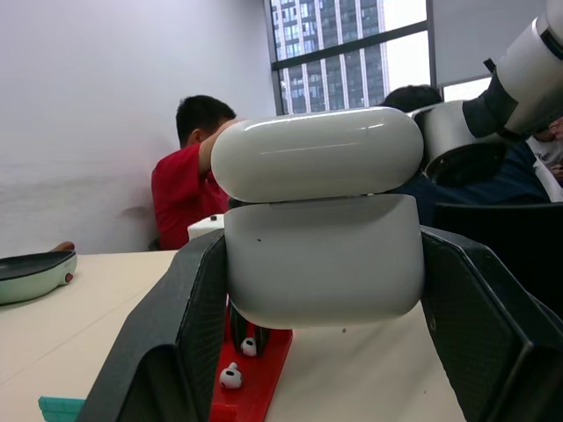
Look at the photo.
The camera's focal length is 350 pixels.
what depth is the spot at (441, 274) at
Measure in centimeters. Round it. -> 8 centimeters
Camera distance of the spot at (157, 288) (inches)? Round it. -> 3 inches
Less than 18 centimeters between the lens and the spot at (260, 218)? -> Yep
